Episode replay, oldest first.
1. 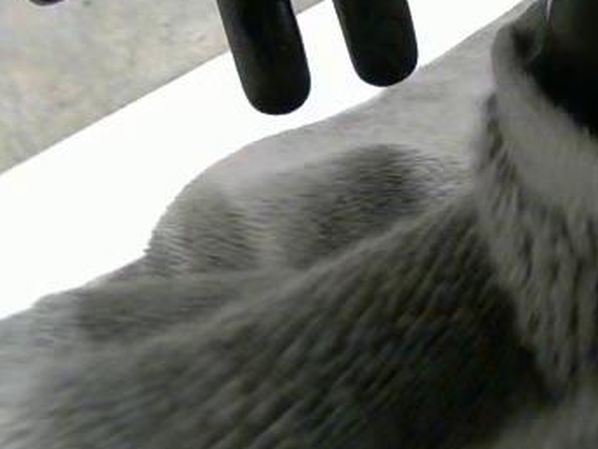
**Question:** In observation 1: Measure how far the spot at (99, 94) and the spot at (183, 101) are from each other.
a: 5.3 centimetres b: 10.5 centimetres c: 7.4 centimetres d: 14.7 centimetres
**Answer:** b: 10.5 centimetres

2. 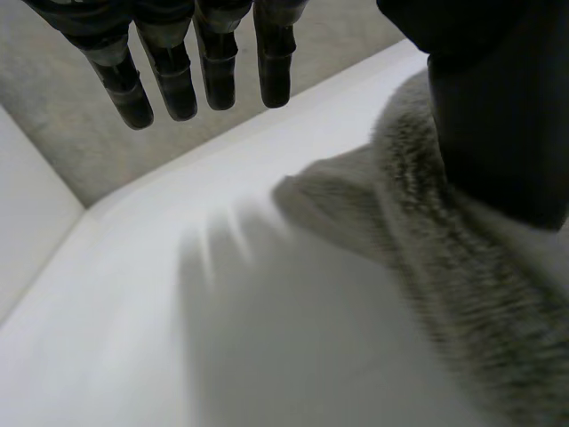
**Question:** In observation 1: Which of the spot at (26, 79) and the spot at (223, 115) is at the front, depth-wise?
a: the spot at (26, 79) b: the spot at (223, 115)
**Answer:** b: the spot at (223, 115)

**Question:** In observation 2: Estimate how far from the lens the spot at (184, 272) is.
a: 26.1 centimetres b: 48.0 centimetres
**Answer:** a: 26.1 centimetres

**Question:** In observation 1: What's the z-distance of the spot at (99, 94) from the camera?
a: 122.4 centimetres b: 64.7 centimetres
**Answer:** b: 64.7 centimetres

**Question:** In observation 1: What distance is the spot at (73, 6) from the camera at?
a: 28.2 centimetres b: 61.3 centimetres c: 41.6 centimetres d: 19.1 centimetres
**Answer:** b: 61.3 centimetres

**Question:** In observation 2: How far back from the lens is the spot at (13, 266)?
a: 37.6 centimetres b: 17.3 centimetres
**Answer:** a: 37.6 centimetres

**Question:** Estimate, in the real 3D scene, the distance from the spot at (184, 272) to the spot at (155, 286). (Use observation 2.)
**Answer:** 2.5 centimetres

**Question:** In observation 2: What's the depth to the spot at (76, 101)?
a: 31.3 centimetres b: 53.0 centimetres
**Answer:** b: 53.0 centimetres

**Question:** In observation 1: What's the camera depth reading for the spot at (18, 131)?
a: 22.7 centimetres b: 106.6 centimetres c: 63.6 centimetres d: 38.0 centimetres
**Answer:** c: 63.6 centimetres

